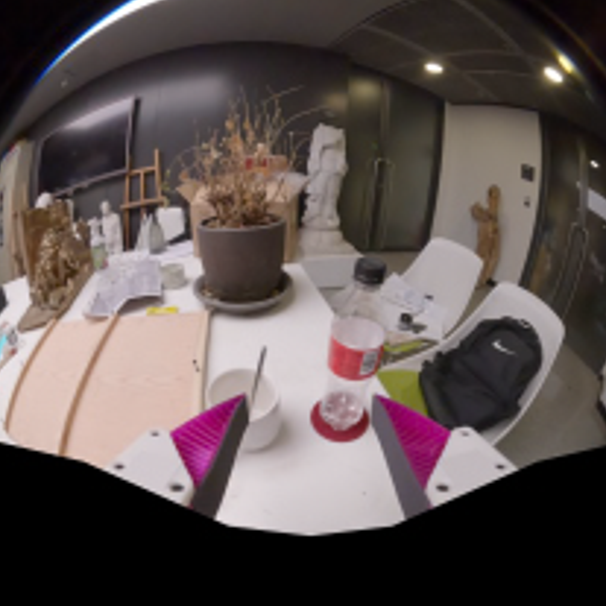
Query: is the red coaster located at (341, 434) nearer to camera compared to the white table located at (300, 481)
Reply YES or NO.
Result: NO
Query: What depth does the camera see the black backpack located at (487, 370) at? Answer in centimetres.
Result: 59.7
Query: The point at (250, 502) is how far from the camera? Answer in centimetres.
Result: 23.2
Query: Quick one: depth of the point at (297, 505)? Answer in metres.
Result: 0.234
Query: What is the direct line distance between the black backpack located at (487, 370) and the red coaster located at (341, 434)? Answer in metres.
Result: 0.565
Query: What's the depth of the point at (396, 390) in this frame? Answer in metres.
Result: 0.755
